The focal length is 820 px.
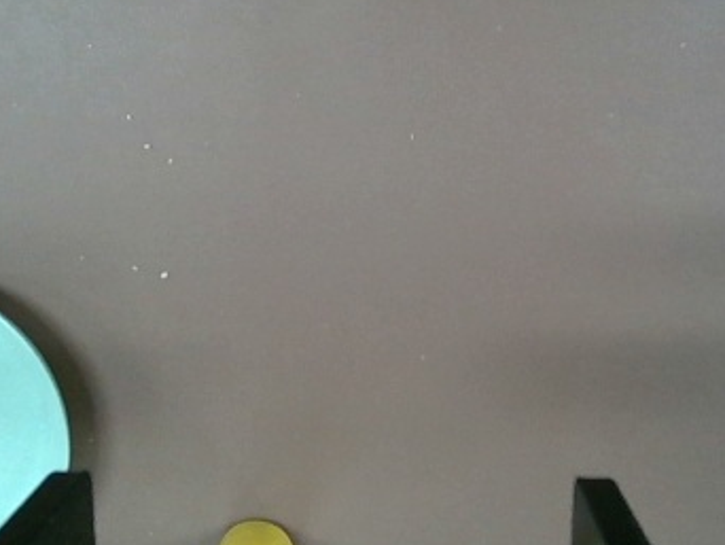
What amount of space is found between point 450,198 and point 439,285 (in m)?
0.052

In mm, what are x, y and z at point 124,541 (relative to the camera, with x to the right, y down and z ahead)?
(-150, 168, 539)

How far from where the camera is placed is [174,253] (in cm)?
49.5

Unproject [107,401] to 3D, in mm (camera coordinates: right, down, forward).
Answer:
(-157, 78, 519)

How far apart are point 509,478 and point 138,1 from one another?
35.7cm

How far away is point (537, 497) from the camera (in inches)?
19.95

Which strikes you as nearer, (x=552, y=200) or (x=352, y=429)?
(x=552, y=200)

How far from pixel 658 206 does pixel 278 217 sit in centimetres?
22.0

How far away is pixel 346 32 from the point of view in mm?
459

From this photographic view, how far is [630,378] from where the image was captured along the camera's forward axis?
0.487 meters

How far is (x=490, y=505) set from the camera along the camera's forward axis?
0.510 m

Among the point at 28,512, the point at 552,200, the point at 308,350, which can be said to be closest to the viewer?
the point at 28,512

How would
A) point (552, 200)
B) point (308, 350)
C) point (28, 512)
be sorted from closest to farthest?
point (28, 512)
point (552, 200)
point (308, 350)

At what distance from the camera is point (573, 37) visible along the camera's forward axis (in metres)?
0.449

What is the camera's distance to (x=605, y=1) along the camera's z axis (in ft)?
1.453

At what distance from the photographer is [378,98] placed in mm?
465

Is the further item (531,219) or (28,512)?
(531,219)

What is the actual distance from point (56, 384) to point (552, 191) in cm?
31.1

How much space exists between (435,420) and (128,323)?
0.639ft

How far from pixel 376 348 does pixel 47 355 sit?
20.2cm

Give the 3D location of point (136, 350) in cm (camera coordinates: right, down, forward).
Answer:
(-13.7, 4.7, 51.0)

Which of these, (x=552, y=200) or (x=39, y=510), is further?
(x=552, y=200)

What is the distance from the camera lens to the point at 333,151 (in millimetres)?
474
